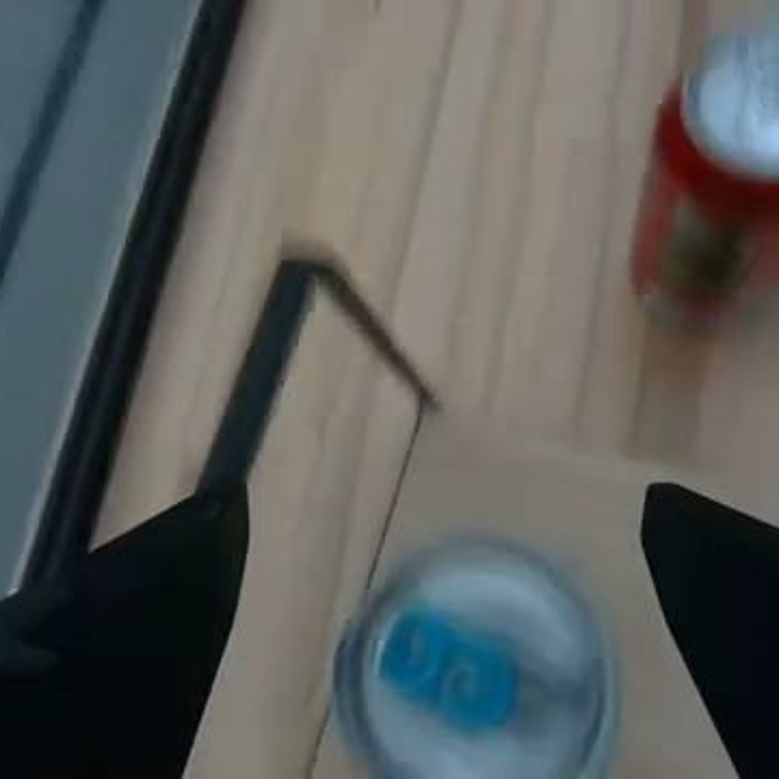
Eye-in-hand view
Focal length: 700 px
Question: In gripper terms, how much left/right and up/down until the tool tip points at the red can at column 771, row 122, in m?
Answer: 0.098 m right, then 0.061 m up

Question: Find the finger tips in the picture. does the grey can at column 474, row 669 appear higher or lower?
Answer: lower

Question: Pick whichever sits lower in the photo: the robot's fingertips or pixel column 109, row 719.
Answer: pixel column 109, row 719

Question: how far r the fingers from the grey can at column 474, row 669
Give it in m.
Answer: approx. 0.032 m

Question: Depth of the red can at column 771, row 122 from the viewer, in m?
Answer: approx. 0.198 m

